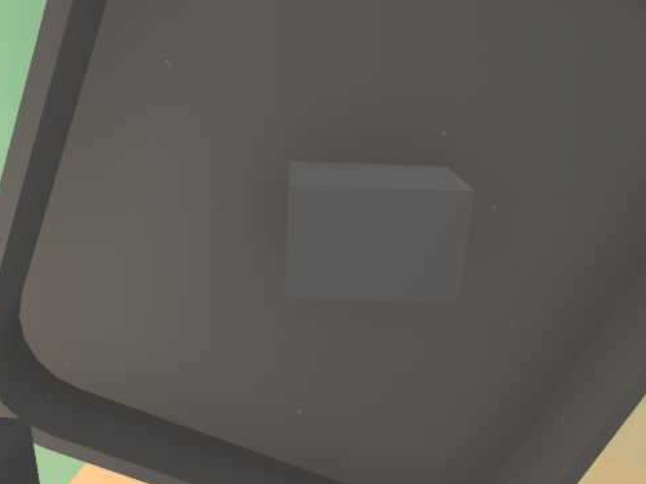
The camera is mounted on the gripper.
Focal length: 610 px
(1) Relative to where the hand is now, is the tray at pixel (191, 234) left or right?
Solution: Left
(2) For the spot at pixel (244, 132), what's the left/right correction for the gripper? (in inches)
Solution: Left 1.2 in
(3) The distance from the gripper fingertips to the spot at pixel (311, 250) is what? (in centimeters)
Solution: 12.3 cm
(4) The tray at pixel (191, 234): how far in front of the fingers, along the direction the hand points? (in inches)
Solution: 6.5 in
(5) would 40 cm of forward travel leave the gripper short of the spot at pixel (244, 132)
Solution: No
